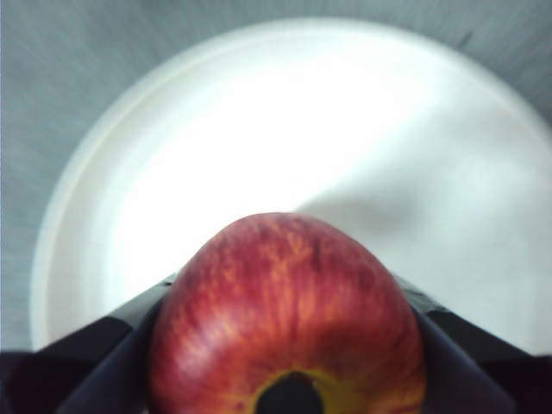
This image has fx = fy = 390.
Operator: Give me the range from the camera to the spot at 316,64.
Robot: about 162 millimetres
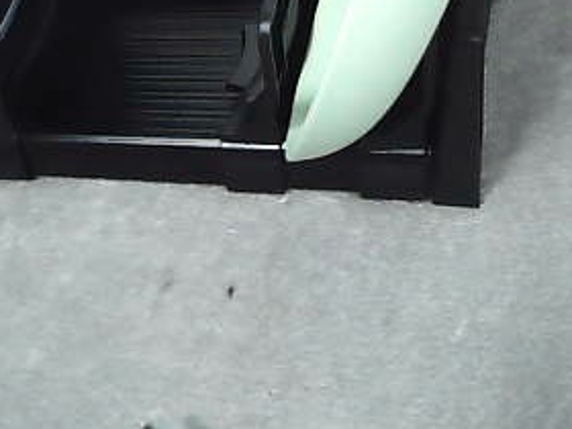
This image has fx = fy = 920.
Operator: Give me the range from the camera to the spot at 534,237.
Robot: about 325 millimetres
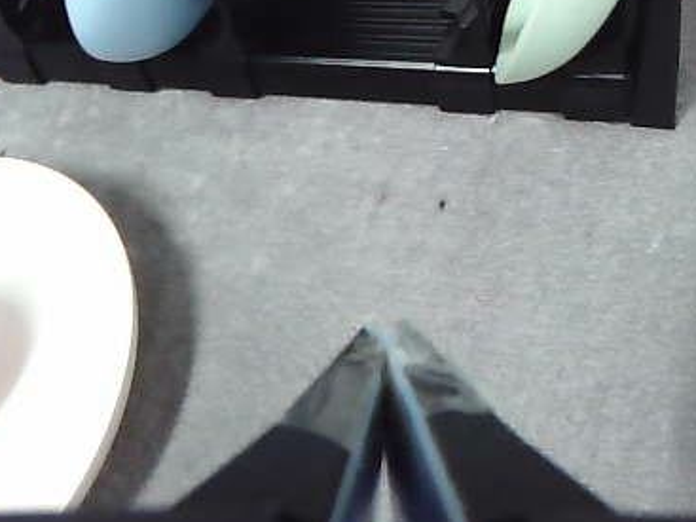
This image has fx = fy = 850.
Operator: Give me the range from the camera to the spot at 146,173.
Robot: about 383 millimetres
